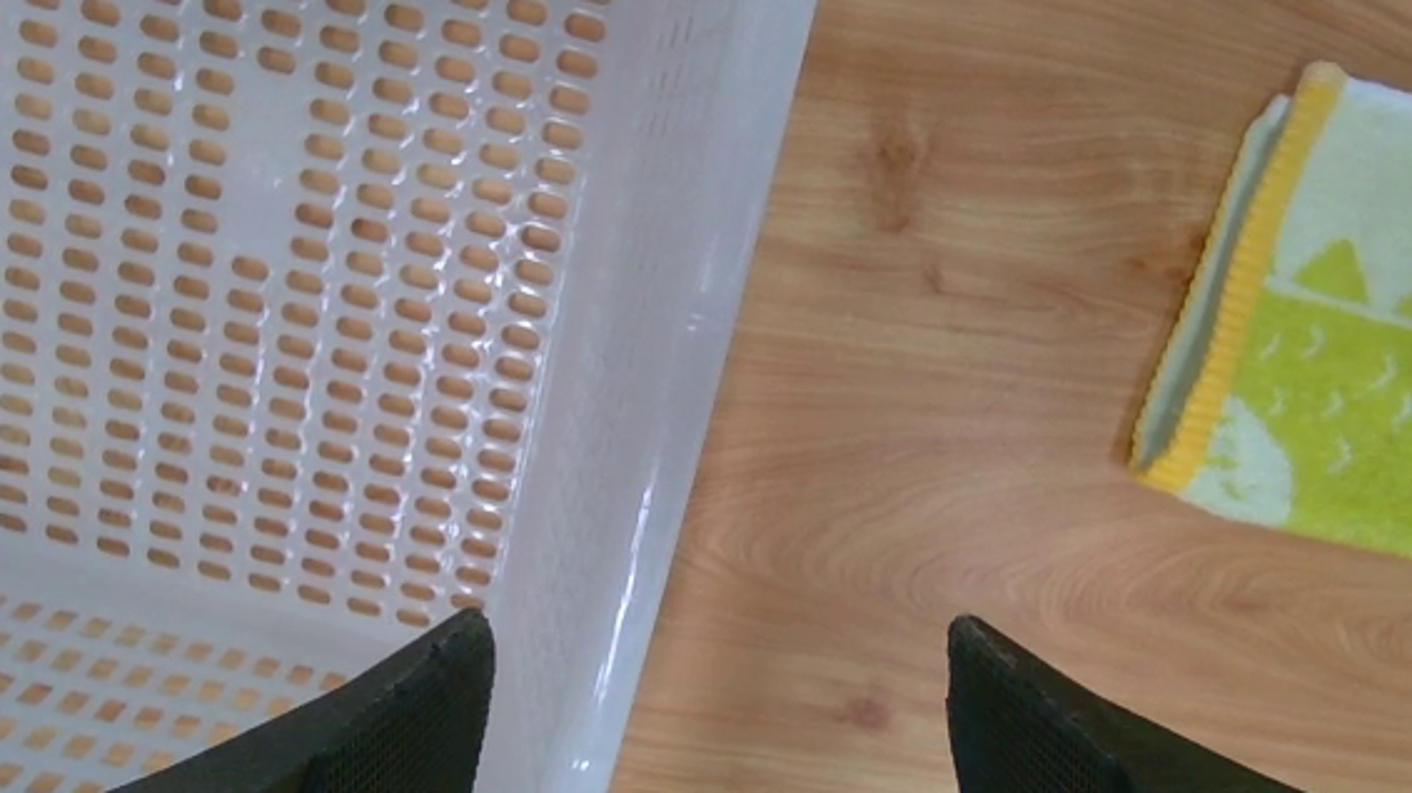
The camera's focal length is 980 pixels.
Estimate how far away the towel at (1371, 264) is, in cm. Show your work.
Actual size ≈ 12.8 cm
Endpoints: (1313, 536), (1408, 94)
Size in pixels = √((1408 - 1313)² + (536 - 94)²) = 452 px
Distance from the camera = focal length · actual size / size in pixels = 980 · 12.8 / 452 = 27.8 cm
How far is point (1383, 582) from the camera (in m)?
0.31
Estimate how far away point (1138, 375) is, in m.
0.29
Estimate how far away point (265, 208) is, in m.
0.27
